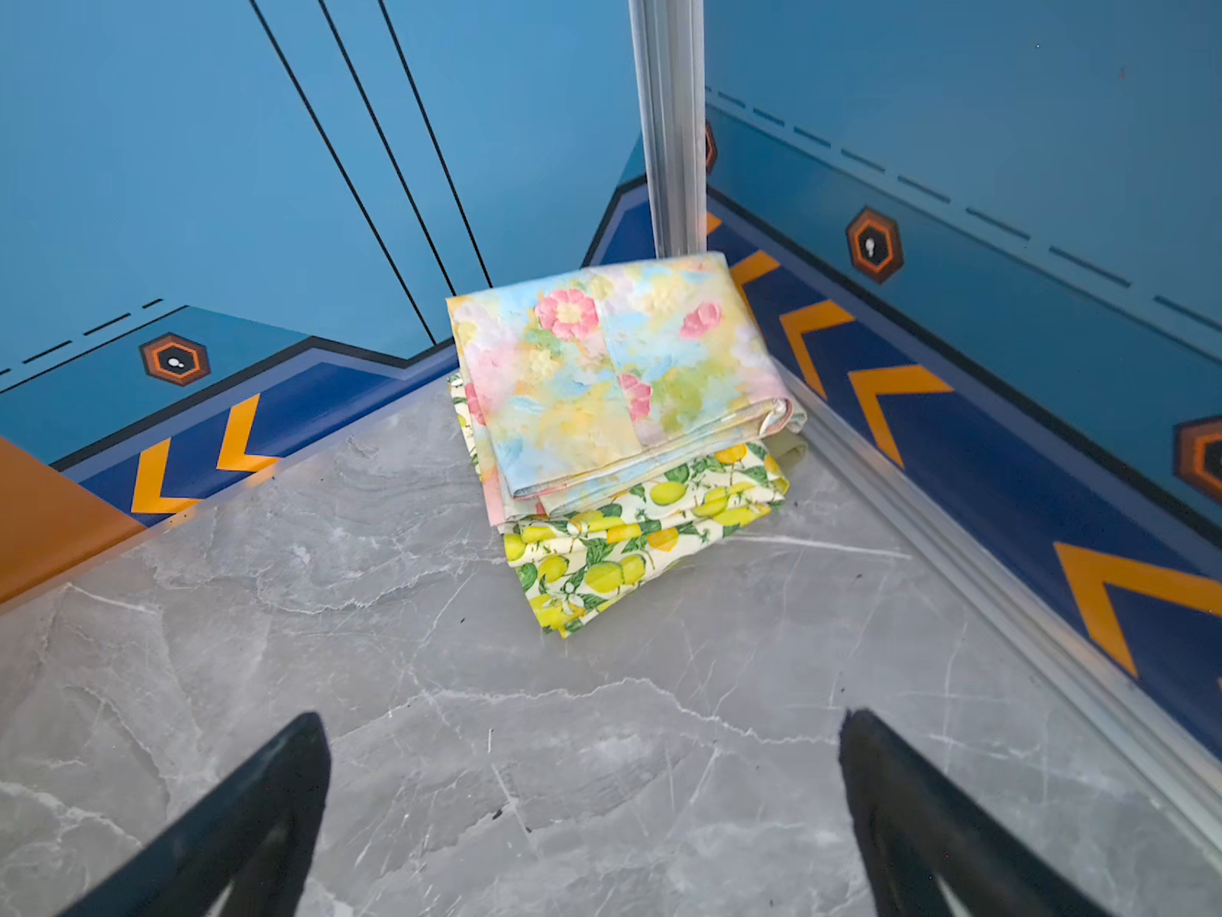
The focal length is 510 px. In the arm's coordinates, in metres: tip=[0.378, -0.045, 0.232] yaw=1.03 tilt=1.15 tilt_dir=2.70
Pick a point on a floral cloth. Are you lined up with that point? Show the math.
Floral cloth: pixel (618, 367)
Going straight down, the gripper lands at: (676, 838)
Error right in the picture ≈ -0.011 m
Error up in the picture ≈ 0.259 m
Picture right, in the arm's axes = (cos(yaw), sin(yaw)) = (cos(1.03), sin(1.03)) = (0.515, 0.857)
Picture up, in the arm's axes = (-sin(yaw), cos(yaw)) = (-0.857, 0.515)
Move = error right * picture right + error up * picture up = -0.011 * (0.515, 0.857) + 0.259 * (-0.857, 0.515) = (-0.228, 0.124) m
New position = tip + move = (0.378, -0.045) + (-0.228, 0.124) = (0.150, 0.079) m
Length of the move = sqrt((-0.228)^2 + 0.124^2) = 0.260 m
Lined up (within 0.02 m)? 0.260 >= 0.02, so no
